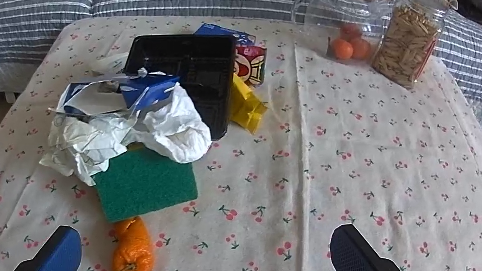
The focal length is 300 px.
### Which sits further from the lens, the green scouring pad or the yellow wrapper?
the yellow wrapper

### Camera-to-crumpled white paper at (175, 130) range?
about 239 mm

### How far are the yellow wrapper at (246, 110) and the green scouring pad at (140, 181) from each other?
about 141 mm

